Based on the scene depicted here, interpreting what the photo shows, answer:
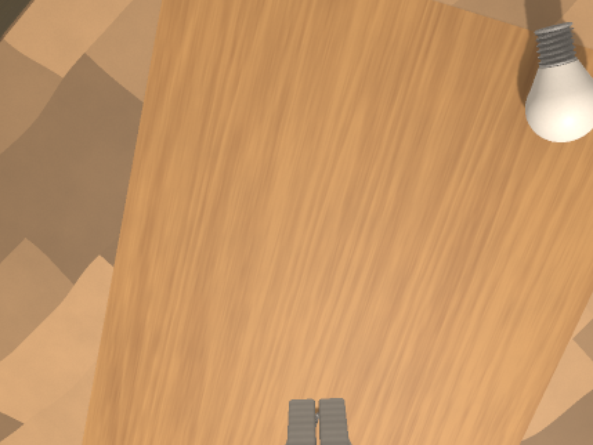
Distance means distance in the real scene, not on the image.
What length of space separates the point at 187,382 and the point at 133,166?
5.26 inches

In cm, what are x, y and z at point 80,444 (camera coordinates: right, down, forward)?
(-13.5, 13.9, 34.2)

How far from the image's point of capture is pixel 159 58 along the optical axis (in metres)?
0.27

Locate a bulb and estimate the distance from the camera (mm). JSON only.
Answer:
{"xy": [561, 89], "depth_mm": 242}

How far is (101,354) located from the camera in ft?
1.06

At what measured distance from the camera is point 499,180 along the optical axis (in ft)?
0.94

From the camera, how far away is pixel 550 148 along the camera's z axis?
0.919ft

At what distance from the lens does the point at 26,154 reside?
0.29 m

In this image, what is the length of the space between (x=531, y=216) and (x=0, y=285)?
0.981ft

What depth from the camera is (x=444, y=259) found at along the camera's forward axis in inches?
11.81

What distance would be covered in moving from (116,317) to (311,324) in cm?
11.3

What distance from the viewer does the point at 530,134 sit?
27.8cm

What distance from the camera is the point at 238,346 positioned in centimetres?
31.9

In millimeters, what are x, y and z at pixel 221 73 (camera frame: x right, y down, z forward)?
(-37, -75, 272)
